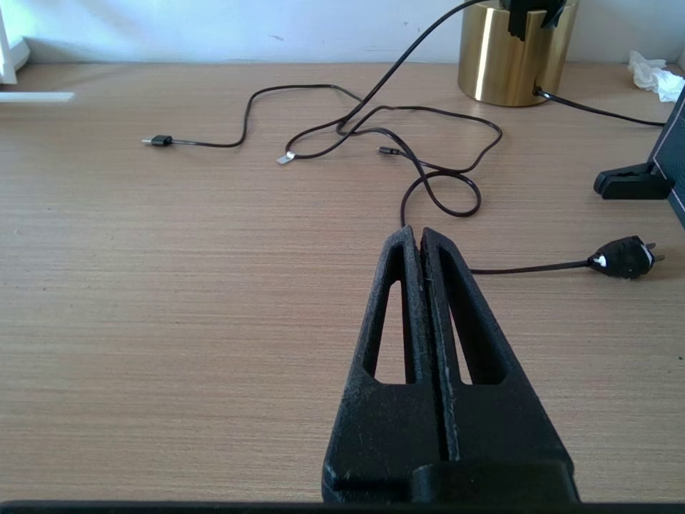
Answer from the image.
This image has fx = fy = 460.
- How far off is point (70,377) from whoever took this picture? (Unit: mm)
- I'd say 318 mm.
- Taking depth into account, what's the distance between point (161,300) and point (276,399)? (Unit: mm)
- About 127 mm.
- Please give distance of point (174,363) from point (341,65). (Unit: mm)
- I'd say 442 mm.
